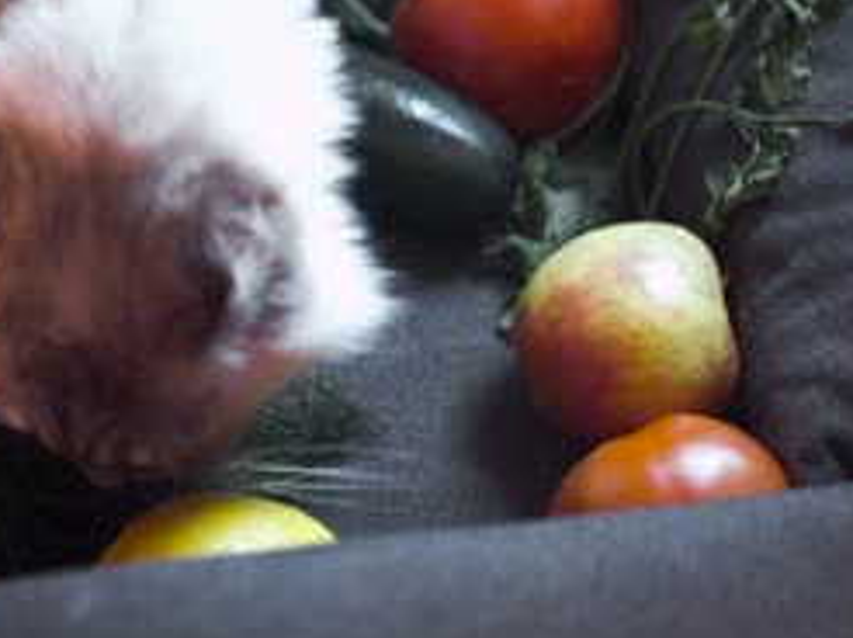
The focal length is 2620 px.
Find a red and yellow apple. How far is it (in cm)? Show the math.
Location: (625, 331)
Opposite edges: (528, 383), (719, 279)
Apparent span = sqrt((719 - 528)^2 + (383 - 279)^2) = 217 px
Actual span: about 7.3 cm
Distance from the camera = focal length * actual span / apparent span = 2620 * 7.3 / 217 = 88.1 cm
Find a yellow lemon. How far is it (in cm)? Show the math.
Location: (213, 528)
Opposite edges: (105, 549), (327, 528)
Apparent span = sqrt((327 - 105)^2 + (549 - 528)^2) = 223 px
Actual span: about 6.8 cm
Distance from the camera = focal length * actual span / apparent span = 2620 * 6.8 / 223 = 79.9 cm
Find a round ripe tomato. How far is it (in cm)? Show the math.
Location: (670, 466)
Opposite edges: (563, 483), (771, 455)
Apparent span = sqrt((771 - 563)^2 + (483 - 455)^2) = 210 px
Actual span: about 6.8 cm
Distance from the camera = focal length * actual span / apparent span = 2620 * 6.8 / 210 = 84.8 cm
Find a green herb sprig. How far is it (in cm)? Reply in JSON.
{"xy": [722, 91], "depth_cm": 93.3}
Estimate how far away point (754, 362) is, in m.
0.893
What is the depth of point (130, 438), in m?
0.796
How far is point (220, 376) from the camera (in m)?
0.796
